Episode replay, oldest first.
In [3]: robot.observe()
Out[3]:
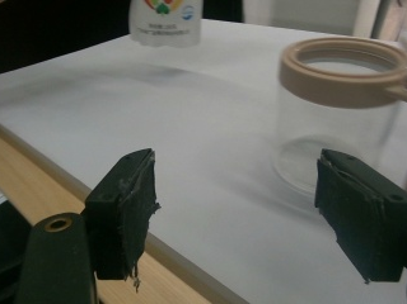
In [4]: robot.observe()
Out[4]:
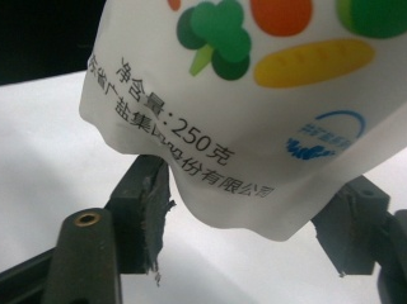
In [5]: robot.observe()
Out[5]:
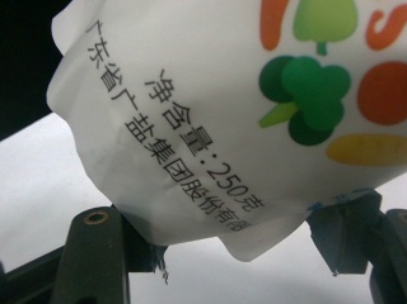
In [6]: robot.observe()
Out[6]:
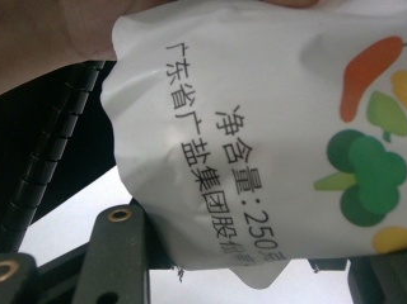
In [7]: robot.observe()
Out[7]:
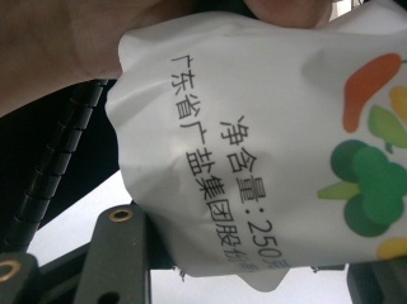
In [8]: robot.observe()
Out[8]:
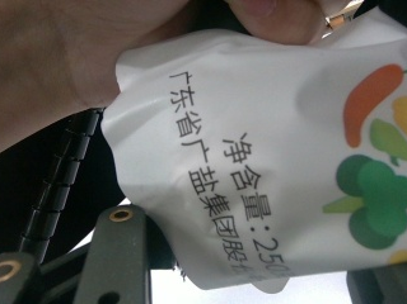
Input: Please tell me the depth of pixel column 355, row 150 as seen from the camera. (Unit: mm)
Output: 60 mm
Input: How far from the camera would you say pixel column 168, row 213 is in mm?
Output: 76 mm
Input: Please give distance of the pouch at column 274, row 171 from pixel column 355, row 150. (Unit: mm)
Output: 18 mm
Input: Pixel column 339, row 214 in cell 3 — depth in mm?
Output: 83 mm
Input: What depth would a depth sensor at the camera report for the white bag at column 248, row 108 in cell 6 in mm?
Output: 64 mm
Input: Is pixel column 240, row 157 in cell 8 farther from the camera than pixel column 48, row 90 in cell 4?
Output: no
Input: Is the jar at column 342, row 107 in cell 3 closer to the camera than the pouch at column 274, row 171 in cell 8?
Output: no
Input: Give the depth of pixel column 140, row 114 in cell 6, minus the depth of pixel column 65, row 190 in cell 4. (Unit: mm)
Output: -118 mm
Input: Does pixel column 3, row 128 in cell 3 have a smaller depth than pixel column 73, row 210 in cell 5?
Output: no
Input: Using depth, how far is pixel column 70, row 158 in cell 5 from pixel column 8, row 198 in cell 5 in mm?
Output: 63 mm
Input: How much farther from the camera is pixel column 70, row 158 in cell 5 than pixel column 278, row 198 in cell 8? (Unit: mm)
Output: 223 mm
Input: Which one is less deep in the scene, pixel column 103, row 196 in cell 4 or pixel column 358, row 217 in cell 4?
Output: pixel column 358, row 217 in cell 4
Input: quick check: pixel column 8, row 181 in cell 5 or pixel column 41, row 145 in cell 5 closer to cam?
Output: pixel column 8, row 181 in cell 5
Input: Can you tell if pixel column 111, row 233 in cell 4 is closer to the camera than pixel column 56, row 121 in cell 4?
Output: yes
